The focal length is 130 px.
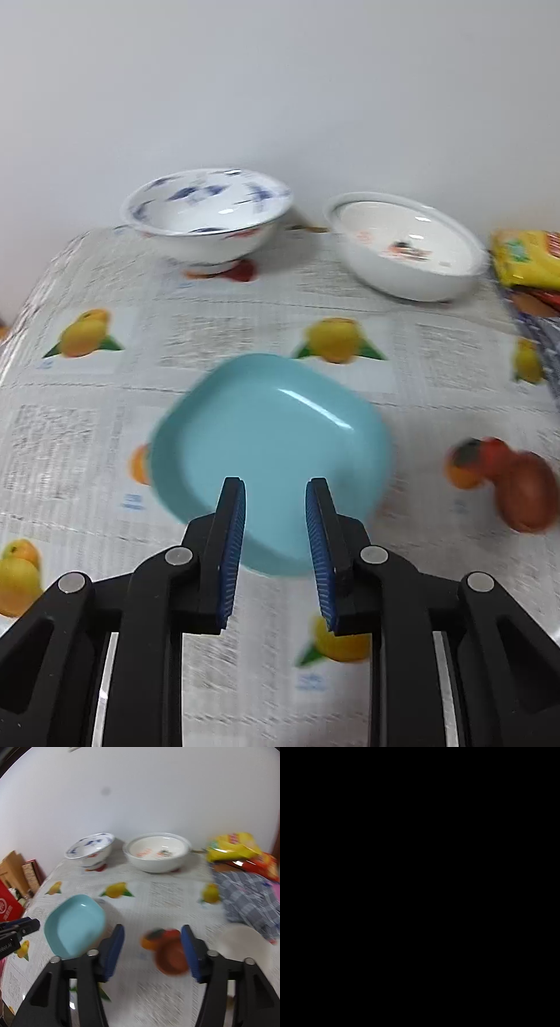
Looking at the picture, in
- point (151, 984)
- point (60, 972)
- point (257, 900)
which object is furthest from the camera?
point (257, 900)

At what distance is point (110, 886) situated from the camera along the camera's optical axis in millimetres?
356

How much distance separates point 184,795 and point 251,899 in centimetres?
37.8

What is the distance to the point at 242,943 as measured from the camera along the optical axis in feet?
0.547

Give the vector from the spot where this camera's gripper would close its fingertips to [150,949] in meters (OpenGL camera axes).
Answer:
(0.004, -0.073, -0.099)

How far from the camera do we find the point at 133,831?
0.473 metres

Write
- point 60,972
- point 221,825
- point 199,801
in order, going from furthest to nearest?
point 221,825
point 199,801
point 60,972

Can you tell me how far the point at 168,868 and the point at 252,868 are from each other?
10.95 inches

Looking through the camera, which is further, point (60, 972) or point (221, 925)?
point (221, 925)

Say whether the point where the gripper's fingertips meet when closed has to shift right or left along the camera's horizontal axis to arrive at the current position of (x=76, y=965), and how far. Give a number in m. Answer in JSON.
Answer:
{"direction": "left", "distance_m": 0.056}

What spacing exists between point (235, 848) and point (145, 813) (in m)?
0.320

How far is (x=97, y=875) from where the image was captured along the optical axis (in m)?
0.417

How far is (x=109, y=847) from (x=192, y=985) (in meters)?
0.425

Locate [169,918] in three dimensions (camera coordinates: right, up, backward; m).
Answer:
(0.062, -0.067, -0.270)

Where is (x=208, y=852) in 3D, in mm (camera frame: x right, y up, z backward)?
(213, 111, -366)

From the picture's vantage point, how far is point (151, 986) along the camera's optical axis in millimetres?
175

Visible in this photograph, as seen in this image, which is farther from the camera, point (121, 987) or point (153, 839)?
point (153, 839)

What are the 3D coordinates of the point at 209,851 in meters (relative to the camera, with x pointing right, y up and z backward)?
(0.215, 0.116, -0.363)

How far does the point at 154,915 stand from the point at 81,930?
167mm

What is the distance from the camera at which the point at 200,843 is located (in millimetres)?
452

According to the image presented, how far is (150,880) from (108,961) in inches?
11.88

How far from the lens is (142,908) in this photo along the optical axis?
299 mm

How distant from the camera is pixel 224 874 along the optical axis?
0.283 meters

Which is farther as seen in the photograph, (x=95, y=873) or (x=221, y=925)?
(x=95, y=873)

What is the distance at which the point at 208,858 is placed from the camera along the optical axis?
0.371 m

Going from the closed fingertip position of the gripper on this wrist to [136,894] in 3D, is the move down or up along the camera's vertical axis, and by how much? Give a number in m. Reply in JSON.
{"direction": "up", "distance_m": 0.024}

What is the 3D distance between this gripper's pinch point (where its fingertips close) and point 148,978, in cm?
12.7
